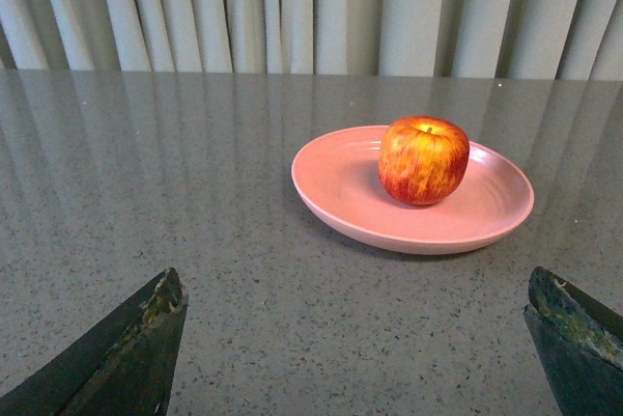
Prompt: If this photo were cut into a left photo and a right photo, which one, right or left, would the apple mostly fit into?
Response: right

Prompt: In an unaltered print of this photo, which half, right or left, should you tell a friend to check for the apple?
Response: right

